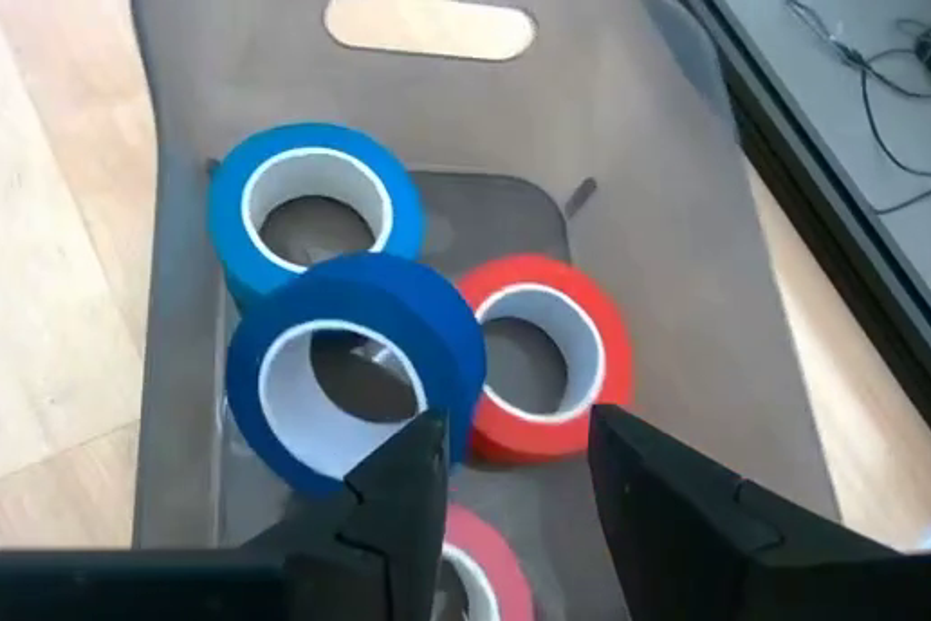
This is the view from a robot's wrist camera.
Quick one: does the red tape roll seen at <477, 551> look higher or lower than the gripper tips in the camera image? lower
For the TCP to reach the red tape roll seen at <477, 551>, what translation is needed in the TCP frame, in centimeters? left 0.6 / down 5.1 / forward 2.5
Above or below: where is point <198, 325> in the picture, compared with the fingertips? above
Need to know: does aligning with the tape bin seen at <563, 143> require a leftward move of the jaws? no
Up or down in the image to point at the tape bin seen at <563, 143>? up
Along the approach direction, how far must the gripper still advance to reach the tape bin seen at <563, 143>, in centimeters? 15.1
